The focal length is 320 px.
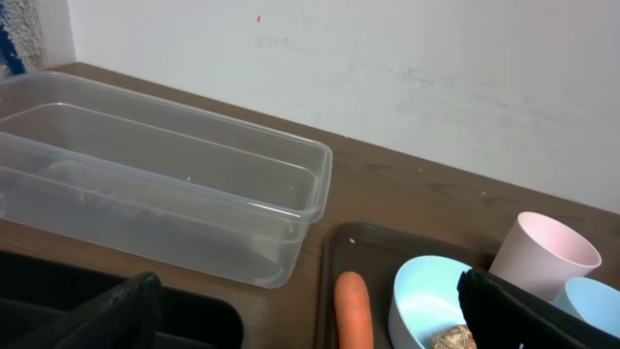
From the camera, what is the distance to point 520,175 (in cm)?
60.8

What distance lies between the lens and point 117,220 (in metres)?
0.260

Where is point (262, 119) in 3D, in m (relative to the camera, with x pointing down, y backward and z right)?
(-0.105, -0.593, -0.095)

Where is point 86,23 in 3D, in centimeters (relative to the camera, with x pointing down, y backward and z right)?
(-28.7, -58.9, -42.8)

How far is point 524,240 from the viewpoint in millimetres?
302

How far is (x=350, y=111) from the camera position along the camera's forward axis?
0.596 m

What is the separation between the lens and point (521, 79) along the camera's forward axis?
1.723 ft

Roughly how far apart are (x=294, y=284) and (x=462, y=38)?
47.0 cm

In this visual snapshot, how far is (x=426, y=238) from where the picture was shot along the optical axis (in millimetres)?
393

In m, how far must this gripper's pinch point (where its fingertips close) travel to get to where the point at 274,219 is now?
0.142

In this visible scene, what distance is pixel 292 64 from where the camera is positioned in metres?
0.570

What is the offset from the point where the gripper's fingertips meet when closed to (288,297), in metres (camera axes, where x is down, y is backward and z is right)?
(0.075, -0.186, -0.021)

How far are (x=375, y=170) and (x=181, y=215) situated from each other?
352mm

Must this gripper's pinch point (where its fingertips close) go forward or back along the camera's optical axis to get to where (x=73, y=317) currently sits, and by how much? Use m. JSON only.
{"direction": "back", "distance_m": 0.032}

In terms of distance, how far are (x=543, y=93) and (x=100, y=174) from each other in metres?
0.643

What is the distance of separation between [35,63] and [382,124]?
2.077 feet

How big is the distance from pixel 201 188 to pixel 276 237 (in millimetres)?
67

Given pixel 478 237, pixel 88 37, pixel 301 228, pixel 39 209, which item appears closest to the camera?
pixel 301 228

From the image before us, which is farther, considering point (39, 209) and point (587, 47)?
point (587, 47)

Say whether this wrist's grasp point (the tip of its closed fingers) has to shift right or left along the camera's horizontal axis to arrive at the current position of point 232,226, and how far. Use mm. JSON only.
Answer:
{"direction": "left", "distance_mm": 62}

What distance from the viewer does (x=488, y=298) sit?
81 mm

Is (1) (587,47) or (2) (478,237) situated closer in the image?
(2) (478,237)

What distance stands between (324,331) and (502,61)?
0.510 m

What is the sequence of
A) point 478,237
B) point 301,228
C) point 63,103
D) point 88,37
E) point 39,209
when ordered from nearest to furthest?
point 301,228 < point 39,209 < point 63,103 < point 478,237 < point 88,37

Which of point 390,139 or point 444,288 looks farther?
point 390,139

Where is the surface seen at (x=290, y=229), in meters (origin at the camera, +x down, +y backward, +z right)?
(0.041, -0.238, -0.017)

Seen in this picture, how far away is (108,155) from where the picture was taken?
373mm
